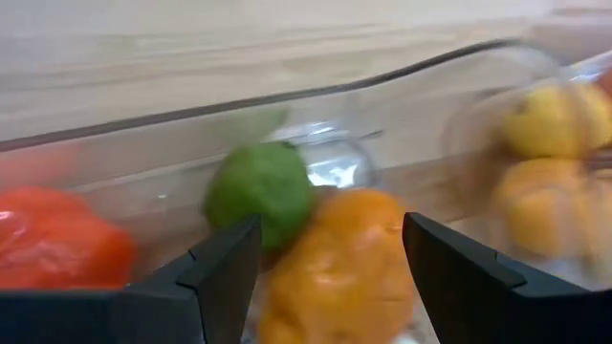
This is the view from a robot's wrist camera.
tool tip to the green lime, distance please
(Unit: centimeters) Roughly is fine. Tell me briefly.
roughly 3 cm
